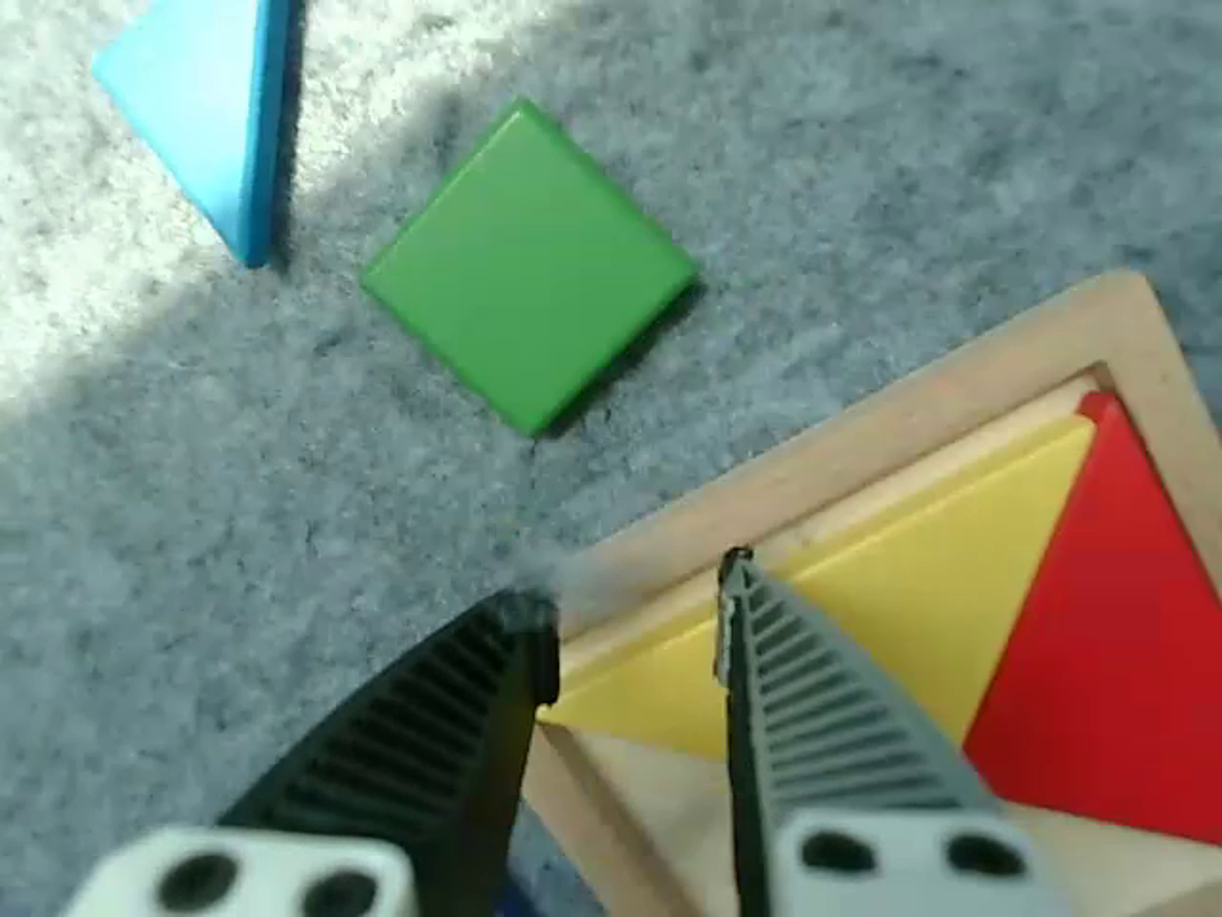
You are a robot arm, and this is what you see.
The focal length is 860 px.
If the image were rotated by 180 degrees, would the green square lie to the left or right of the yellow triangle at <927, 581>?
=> right
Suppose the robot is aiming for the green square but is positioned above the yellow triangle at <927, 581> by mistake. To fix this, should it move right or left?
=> left
